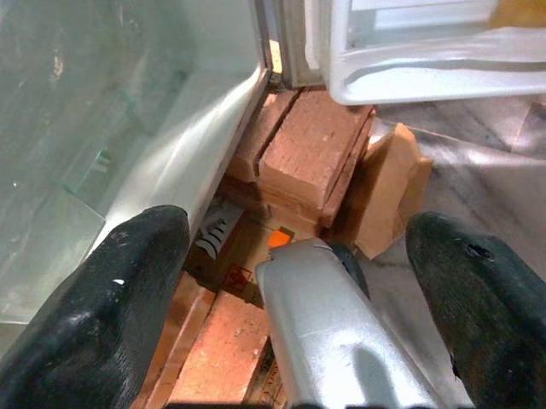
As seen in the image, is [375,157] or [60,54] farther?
[375,157]

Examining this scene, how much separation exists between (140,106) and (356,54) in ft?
0.773

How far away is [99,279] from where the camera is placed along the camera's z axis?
0.062 meters

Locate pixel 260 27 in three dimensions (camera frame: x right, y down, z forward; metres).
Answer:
(-0.016, -0.202, 0.389)

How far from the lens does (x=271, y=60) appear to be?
17.16 inches

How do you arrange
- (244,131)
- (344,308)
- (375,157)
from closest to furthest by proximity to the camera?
(344,308)
(244,131)
(375,157)

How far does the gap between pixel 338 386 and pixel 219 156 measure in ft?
0.927

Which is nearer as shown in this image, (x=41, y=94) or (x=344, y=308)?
(x=344, y=308)

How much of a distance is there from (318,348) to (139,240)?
13.5cm

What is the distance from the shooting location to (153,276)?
0.074 metres

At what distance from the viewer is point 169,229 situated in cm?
8.5

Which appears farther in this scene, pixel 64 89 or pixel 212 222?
pixel 212 222

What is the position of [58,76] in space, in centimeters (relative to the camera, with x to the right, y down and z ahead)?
(-17.8, -10.6, 28.1)

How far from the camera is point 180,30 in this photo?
0.399m

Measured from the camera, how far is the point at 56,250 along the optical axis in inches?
12.48

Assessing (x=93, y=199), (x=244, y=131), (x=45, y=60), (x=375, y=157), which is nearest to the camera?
(x=45, y=60)

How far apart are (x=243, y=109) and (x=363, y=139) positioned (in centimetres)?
20.3

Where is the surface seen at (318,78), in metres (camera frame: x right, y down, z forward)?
(0.055, -0.157, 0.427)

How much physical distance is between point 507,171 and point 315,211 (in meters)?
0.399

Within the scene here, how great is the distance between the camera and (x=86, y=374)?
0.186ft

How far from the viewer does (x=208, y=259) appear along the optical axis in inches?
23.67

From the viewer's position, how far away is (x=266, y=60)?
435 millimetres

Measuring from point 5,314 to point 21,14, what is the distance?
0.232m
